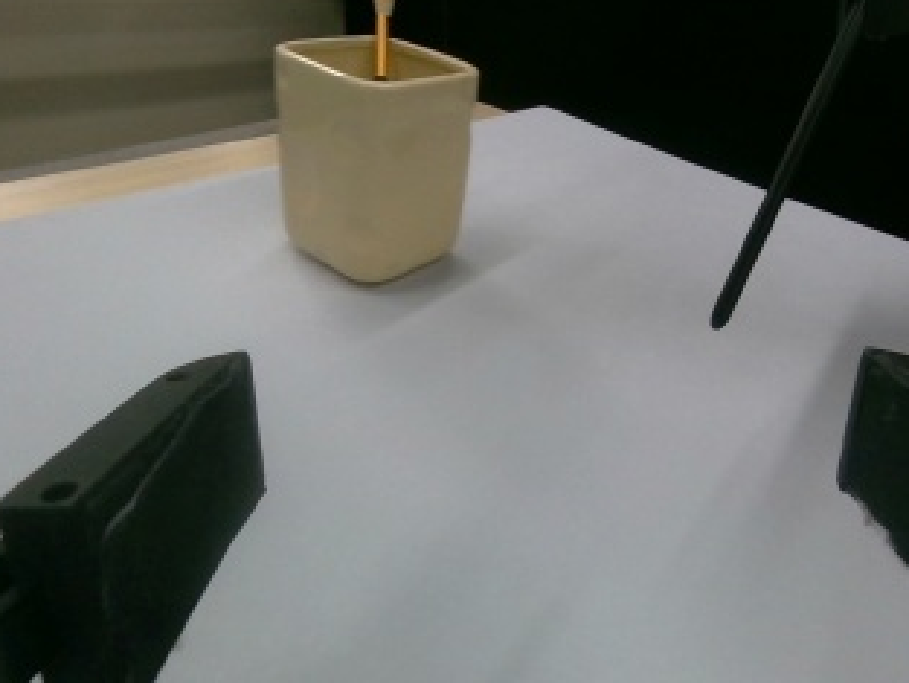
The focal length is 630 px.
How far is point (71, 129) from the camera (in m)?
1.328
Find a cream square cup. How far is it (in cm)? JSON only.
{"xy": [376, 135], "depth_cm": 29.1}
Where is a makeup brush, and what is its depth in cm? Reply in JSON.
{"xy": [384, 36], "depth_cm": 34.7}
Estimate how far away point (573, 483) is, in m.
0.253
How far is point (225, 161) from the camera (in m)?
0.501
